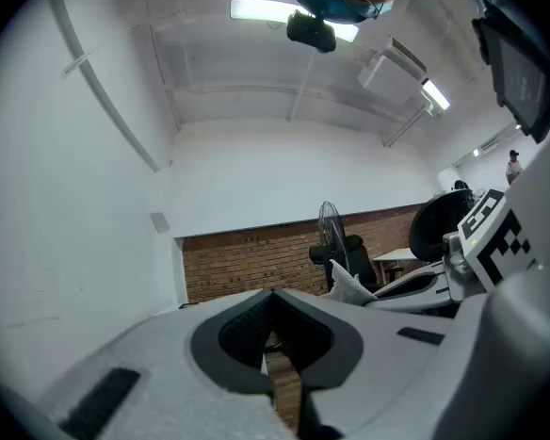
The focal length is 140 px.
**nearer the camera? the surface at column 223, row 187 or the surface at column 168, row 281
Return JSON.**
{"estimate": "surface at column 168, row 281"}

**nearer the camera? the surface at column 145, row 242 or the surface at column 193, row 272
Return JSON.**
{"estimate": "surface at column 145, row 242"}

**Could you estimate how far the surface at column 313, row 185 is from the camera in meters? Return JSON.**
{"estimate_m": 1.72}

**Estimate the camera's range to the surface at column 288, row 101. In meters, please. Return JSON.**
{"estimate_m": 1.72}

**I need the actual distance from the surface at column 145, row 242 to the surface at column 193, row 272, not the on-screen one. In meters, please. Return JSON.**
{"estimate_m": 0.59}

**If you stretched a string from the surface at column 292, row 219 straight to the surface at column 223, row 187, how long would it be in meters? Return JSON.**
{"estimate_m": 0.84}

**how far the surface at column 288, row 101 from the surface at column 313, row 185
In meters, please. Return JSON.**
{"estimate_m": 1.33}

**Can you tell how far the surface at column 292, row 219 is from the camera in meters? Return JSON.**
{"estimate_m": 1.56}

